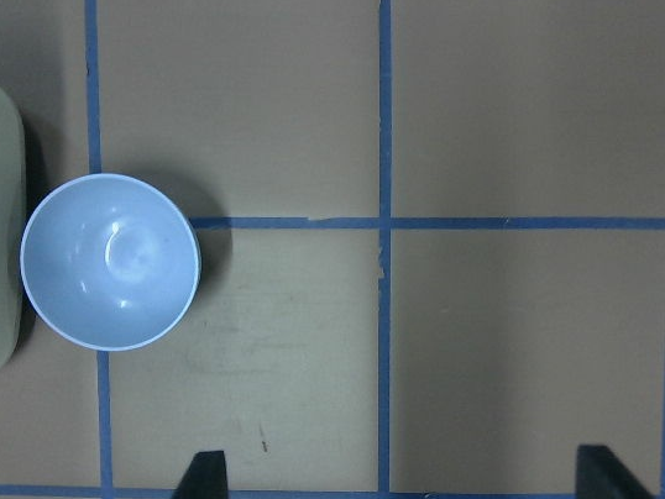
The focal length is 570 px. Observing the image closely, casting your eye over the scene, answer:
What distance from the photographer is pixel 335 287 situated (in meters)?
0.450

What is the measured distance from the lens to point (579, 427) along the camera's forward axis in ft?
1.462

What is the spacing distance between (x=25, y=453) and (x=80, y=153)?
259 mm

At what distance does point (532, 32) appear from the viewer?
413mm

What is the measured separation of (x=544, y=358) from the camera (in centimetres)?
44.2

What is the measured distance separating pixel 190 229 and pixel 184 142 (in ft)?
0.248

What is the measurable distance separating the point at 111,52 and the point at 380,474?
15.52 inches

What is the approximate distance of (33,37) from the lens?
1.461 ft

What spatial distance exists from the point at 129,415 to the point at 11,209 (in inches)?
7.40

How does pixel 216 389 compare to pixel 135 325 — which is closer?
pixel 135 325

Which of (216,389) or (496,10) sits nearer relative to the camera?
(496,10)

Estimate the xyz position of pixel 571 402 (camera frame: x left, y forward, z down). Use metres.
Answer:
(-0.189, 0.444, 0.121)

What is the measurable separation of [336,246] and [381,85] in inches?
4.96

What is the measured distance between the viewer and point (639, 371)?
435 mm

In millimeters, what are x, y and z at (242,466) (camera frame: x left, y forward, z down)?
(74, 476, 180)

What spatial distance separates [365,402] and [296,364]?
63 mm

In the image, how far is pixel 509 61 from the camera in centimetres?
41.7

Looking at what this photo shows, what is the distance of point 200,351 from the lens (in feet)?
1.537

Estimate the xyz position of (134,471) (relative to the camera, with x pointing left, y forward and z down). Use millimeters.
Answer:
(166, 485, 186)

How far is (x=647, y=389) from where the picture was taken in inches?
17.19
